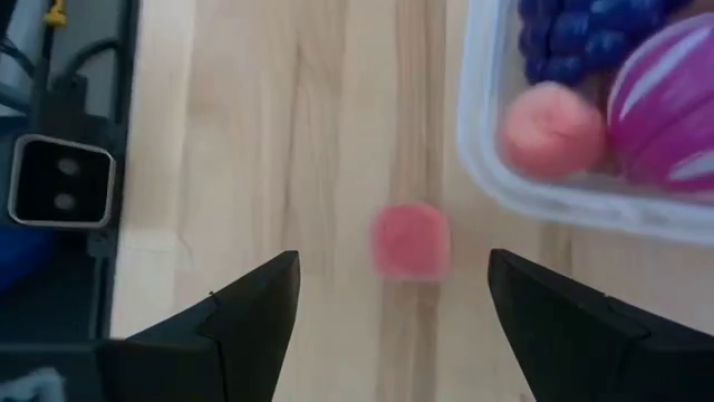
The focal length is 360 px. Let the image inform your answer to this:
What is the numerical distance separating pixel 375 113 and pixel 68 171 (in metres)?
0.160

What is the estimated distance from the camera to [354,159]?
16.3cm

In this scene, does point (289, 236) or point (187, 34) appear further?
point (187, 34)

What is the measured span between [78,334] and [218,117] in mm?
158

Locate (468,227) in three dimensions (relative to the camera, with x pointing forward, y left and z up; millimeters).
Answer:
(144, -44, -10)

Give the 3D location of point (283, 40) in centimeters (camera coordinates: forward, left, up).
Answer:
(18.1, 3.7, 8.2)

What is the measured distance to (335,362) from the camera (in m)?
0.159

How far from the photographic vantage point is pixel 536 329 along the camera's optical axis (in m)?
0.081

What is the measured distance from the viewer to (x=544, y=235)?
5.29 inches

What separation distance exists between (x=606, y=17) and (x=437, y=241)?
0.273 feet

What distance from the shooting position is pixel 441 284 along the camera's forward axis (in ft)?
0.480

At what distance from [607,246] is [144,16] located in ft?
0.888

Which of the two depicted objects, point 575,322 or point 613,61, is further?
point 613,61

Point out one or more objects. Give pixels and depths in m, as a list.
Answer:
- small pink ball (552, 130): 0.108 m

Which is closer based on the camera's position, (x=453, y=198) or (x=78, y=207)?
(x=453, y=198)

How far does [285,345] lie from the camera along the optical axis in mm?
91

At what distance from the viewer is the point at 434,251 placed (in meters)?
0.130

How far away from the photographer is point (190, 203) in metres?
0.194
